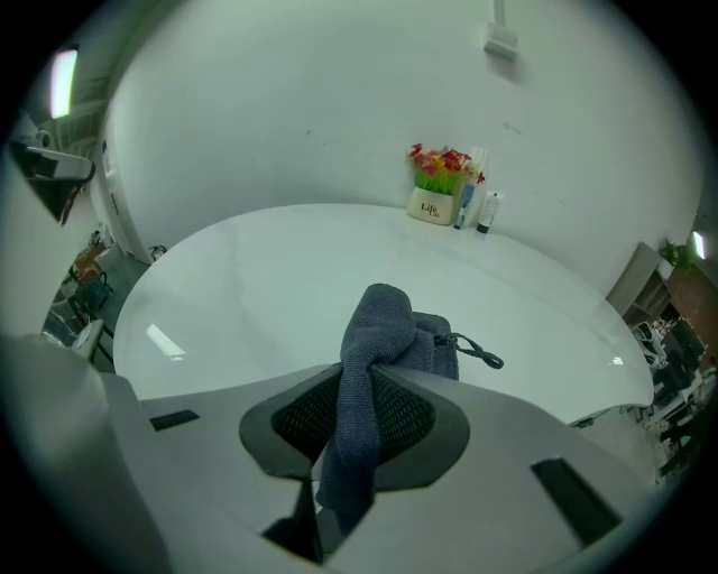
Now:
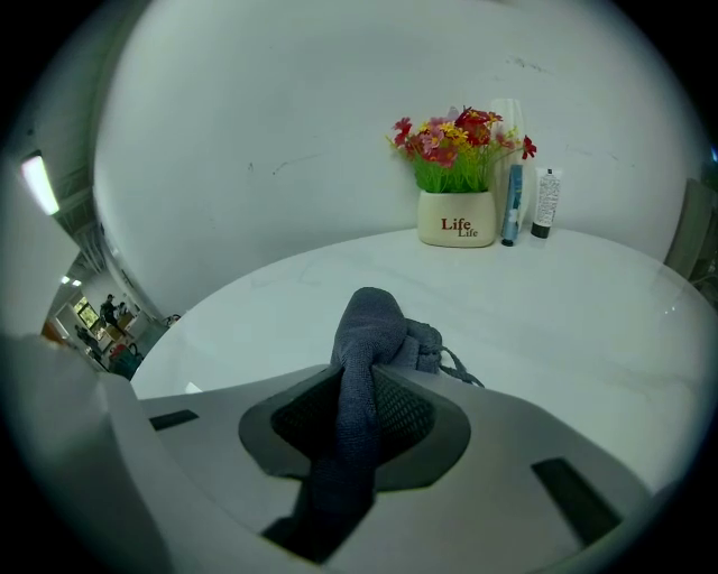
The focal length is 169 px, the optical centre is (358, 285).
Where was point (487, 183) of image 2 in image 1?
[453, 191]
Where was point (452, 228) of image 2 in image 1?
[426, 209]
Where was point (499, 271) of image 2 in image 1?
[445, 234]
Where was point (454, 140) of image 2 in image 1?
[438, 164]
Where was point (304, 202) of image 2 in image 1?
[340, 171]
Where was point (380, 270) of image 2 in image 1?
[382, 219]
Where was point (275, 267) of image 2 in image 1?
[308, 206]
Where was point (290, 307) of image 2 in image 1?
[328, 222]
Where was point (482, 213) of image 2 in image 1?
[445, 206]
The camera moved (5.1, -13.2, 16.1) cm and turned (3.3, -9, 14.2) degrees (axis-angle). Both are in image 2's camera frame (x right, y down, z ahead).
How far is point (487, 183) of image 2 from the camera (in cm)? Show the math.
In image 1: (453, 191)
Lens distortion: too large to triangulate
Depth by eye ≈ 17.3 cm
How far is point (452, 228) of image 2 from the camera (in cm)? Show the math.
In image 1: (426, 209)
Lens distortion: too large to triangulate
Depth by eye ≈ 21.3 cm
